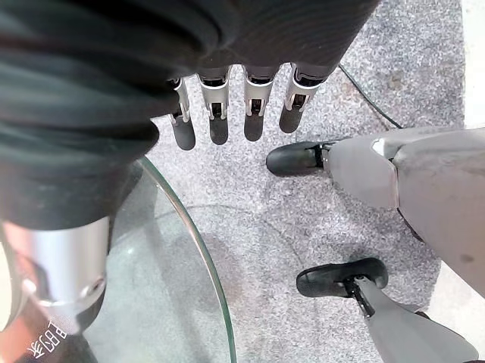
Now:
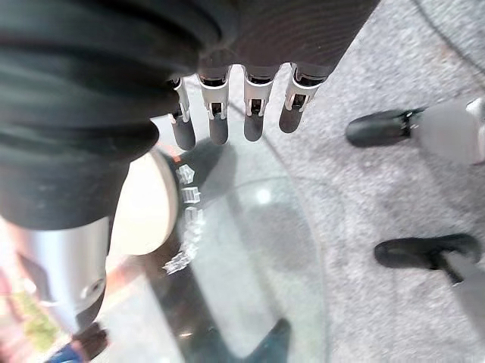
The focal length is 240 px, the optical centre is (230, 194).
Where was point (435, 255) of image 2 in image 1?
[349, 283]
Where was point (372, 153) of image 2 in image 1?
[291, 182]
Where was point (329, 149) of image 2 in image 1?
[252, 177]
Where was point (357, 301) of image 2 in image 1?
[283, 334]
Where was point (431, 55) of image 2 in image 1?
[338, 92]
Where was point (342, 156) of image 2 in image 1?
[264, 184]
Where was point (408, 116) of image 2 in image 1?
[320, 148]
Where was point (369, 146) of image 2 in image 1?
[287, 175]
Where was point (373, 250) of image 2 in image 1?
[296, 280]
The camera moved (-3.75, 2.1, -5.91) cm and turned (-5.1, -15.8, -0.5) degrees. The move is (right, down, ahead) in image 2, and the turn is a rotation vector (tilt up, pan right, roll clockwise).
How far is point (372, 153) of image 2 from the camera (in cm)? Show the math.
Same point in image 1: (291, 182)
Lens distortion: small
Without the rotation = (291, 182) rotated by (5.1, 15.8, 0.5) degrees = (370, 158)
Shift in y = 158 - 153 = 5 px, too small to triangulate
Depth by eye ~ 54.7 cm
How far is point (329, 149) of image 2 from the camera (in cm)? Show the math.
Same point in image 1: (252, 177)
Lens distortion: small
Without the rotation = (252, 177) rotated by (5.1, 15.8, 0.5) degrees = (323, 154)
Shift in x = 323 - 329 = -6 px, too small to triangulate
Depth by eye ~ 58.5 cm
